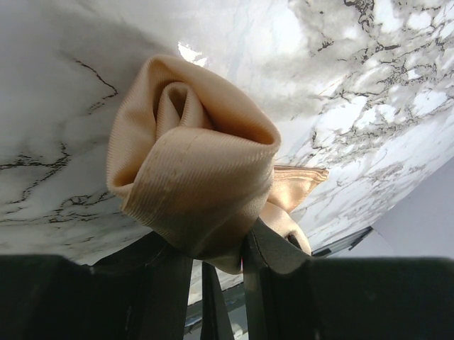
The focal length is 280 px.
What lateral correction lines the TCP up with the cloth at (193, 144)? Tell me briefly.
Should be 0.3 cm to the left.

